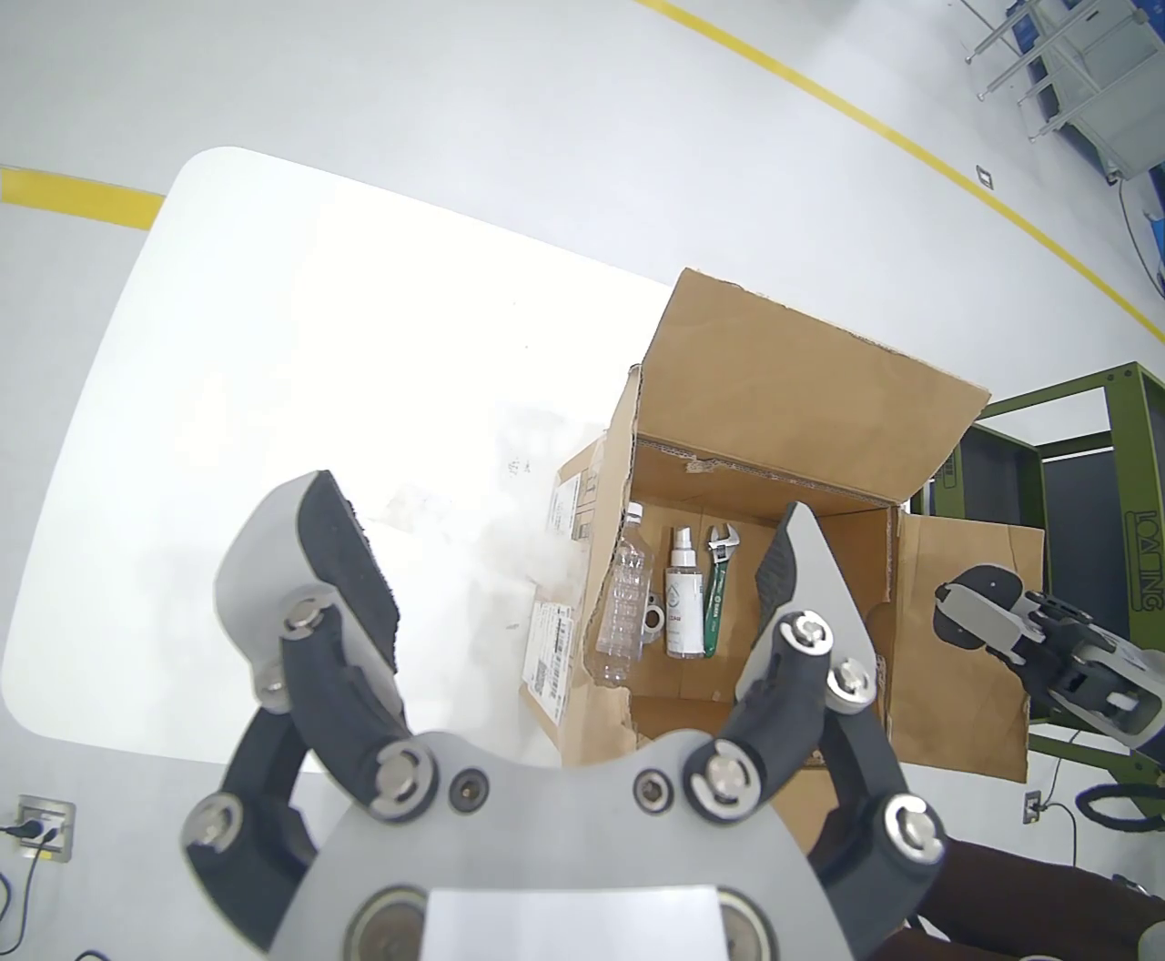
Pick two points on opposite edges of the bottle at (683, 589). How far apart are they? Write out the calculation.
Actual span ≈ 13.7 cm
Edge pixels: (683, 528), (684, 658)
Span in pixels = sqrt((684 - 683)^2 + (658 - 528)^2) = 130 px
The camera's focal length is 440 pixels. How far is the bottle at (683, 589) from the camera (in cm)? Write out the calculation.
Depth = focal length * actual span / span in pixels = 440 * 13.7 / 130 = 46.4 cm
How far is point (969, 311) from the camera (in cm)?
176.9
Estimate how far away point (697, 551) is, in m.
0.511
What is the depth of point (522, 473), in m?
0.473
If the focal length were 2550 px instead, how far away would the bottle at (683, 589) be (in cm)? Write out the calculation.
Depth = focal length * actual span / span in pixels = 2550 * 13.7 / 130 = 268.7 cm
